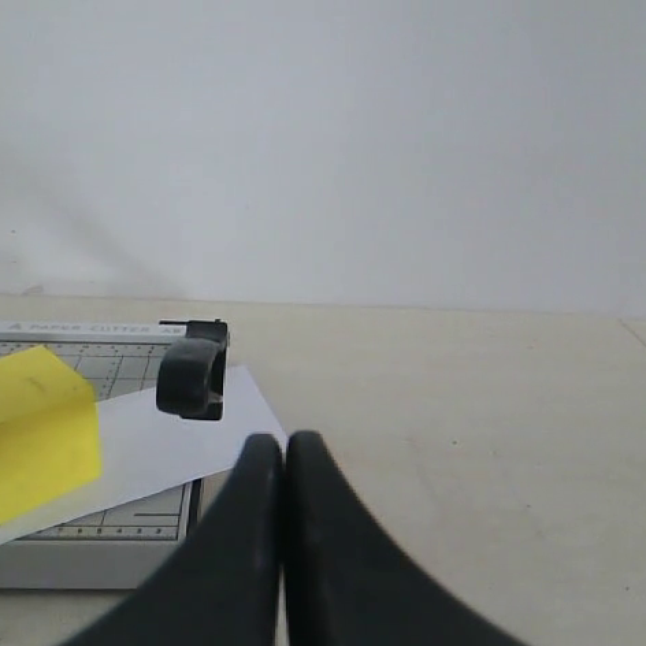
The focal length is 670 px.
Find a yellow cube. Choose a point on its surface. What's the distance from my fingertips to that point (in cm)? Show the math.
Where the fingertips would meet: at (284, 478), depth ≈ 12.0 cm
Yellow cube: at (18, 414), depth ≈ 33.5 cm
Forward = object depth − fingertip depth = 33.5 − 12.0 = 21.5 cm
Right of the fingertips ≈ -13.2 cm
Down from the fingertips ≈ 2.5 cm
Straight-line distance = √(forward² + right² + down²) = √(21.5² + (-13.2)² + 2.5²) = 25.4 cm
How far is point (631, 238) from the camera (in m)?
0.641
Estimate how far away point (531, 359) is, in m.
0.599
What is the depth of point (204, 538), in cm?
8.2
